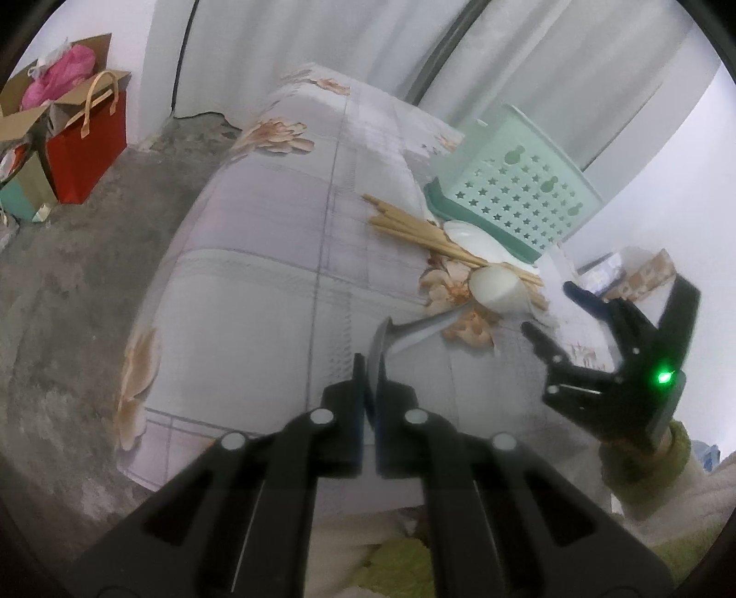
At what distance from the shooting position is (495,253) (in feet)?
0.900

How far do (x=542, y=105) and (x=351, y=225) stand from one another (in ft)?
4.913

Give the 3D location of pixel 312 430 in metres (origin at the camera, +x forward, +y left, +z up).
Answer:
(0.073, 0.017, -0.040)

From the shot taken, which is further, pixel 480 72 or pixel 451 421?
pixel 480 72

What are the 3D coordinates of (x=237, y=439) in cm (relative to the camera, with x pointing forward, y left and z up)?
(6.7, 3.8, -4.2)

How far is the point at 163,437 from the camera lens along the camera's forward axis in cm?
8.7

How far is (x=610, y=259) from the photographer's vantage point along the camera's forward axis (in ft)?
4.301

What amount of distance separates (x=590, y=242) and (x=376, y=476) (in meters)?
1.785

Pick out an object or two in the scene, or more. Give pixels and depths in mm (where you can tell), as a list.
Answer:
- grey floral cloth (275, 276): 160 mm
- basket (515, 193): 263 mm
- metal spoon (405, 332): 179 mm
- red paper bag (87, 147)

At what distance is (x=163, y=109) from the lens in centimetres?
74.1

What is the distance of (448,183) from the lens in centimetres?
27.3

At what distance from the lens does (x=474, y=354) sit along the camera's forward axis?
0.204 m

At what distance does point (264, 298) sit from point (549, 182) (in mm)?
296

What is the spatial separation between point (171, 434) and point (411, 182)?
31.9 centimetres

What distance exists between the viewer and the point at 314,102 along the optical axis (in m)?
0.330

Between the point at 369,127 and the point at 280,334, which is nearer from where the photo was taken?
the point at 280,334

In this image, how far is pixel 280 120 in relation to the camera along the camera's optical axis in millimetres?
263

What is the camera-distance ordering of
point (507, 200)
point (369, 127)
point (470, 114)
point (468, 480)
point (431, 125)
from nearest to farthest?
point (468, 480) < point (507, 200) < point (369, 127) < point (431, 125) < point (470, 114)
